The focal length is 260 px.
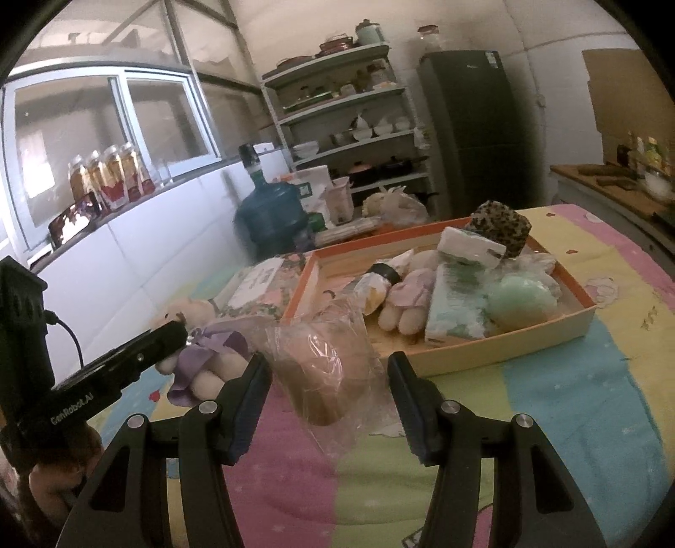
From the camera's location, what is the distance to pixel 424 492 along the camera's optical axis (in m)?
0.116

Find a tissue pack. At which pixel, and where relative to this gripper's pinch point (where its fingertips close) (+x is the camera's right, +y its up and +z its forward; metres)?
(456, 307), offset (0.097, 0.022, 0.059)

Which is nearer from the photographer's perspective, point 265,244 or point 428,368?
point 428,368

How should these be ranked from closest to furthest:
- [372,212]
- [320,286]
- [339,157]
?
1. [320,286]
2. [372,212]
3. [339,157]

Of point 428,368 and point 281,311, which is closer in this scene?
point 428,368

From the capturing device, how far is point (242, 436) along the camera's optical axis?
0.232 feet

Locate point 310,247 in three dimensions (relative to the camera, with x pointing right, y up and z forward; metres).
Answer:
(-0.091, 0.174, 1.088)

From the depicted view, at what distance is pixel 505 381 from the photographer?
0.158 metres

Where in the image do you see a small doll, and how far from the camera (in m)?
[404,299], 0.229 m

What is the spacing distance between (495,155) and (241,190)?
5.427ft

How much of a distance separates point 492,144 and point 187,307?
1.966 meters

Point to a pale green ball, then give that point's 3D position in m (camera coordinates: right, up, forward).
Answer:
(521, 297), at (0.146, -0.007, 0.162)

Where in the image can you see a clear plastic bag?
(325, 362)

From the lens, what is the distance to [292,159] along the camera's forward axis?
1762 mm

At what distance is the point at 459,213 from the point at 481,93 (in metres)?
0.979

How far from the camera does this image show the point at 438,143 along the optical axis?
5.698 feet

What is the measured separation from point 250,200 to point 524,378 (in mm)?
1061

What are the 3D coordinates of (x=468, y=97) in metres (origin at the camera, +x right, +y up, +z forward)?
(0.896, 1.258, 1.185)

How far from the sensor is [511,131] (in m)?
1.244

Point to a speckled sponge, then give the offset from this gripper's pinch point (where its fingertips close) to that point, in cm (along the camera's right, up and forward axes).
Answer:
[499, 225], offset (16.8, 10.0, 8.9)

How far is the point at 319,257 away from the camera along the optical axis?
39.7cm

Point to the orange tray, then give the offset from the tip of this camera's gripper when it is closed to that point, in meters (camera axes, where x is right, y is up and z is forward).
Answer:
(498, 354), offset (0.127, -0.014, 0.037)

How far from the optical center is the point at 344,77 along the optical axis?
1612 millimetres
